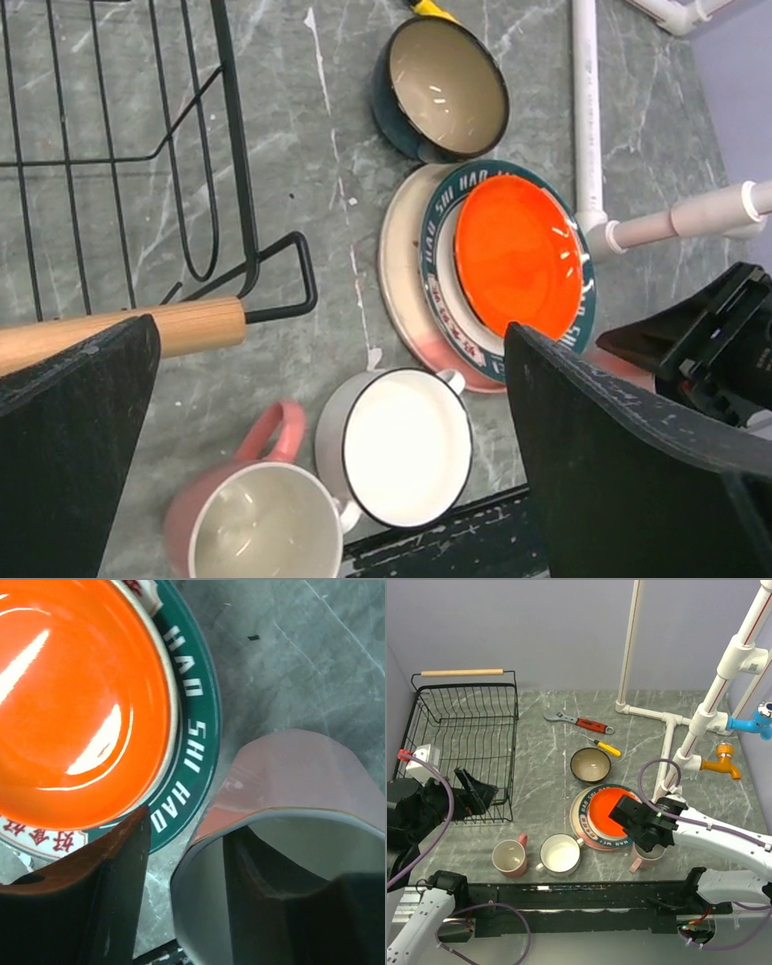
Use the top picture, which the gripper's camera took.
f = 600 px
- Would a 60 cm advance of the TCP along its approach vector fall short of the dark teal bowl at (444, 88)?
- Nope.
- Is the white mug at (405, 447) positioned less than 10 cm from the arm's fingertips?
- Nope.
- Quick one: is the dark teal bowl at (444, 88) leftward of the tool tip?
- Nope.
